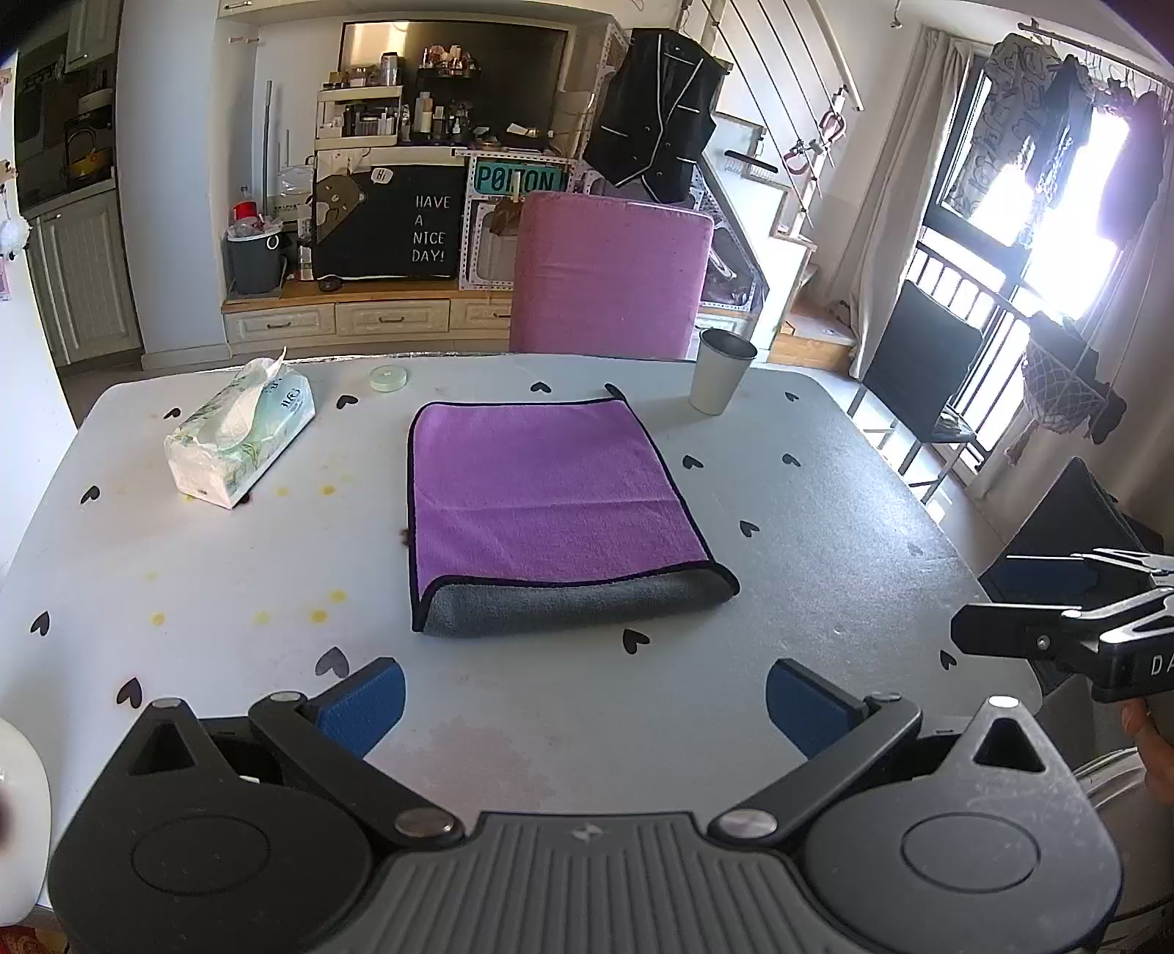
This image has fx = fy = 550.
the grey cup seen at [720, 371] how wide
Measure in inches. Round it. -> 3 in
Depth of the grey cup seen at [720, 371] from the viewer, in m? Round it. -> 0.69 m
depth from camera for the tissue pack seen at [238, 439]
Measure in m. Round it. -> 0.46 m
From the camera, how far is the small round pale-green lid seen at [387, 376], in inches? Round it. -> 26 in
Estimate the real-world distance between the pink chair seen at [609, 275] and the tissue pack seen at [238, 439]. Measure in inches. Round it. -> 68 in
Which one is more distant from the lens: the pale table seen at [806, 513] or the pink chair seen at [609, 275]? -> the pink chair
